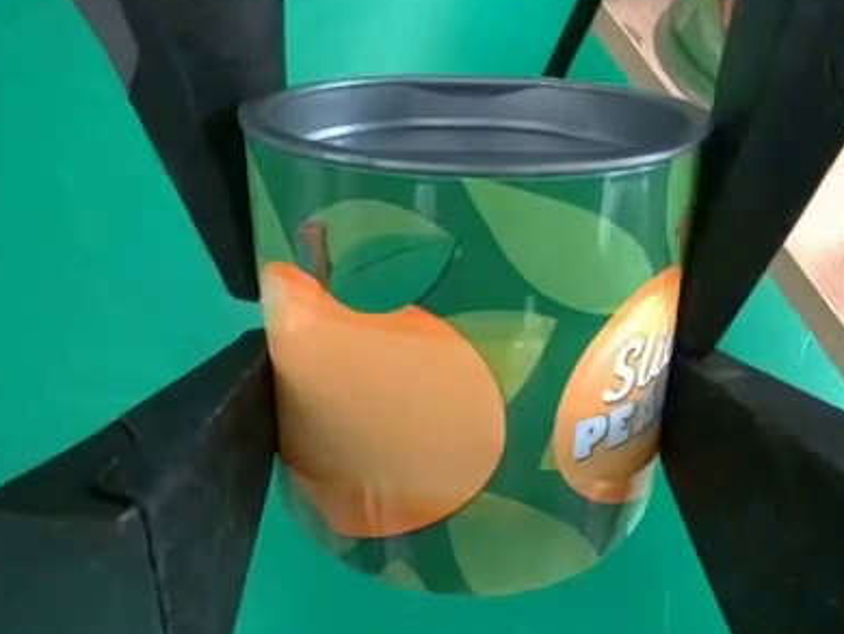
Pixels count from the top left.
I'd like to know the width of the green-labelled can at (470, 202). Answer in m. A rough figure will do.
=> 0.05m
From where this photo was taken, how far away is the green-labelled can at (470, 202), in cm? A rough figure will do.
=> 7cm from the camera.
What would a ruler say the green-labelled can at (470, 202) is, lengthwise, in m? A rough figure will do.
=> It comes to about 0.08m.
